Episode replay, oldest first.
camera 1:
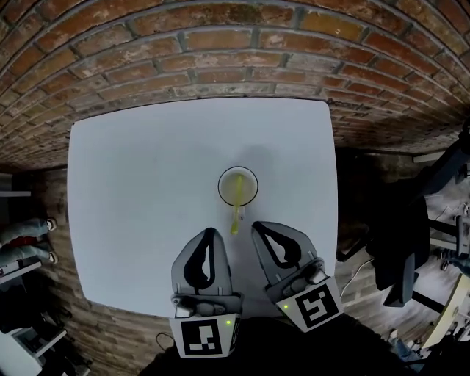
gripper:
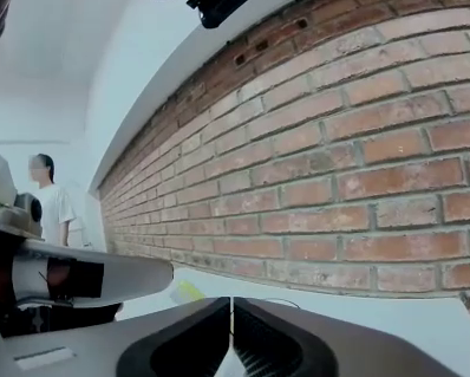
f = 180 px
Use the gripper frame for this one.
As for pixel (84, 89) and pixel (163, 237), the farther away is pixel (84, 89).
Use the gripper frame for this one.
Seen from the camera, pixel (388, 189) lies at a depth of 0.248 metres.
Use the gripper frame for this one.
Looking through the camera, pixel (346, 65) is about 0.287 metres away.
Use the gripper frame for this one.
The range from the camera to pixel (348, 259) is 0.287 metres.
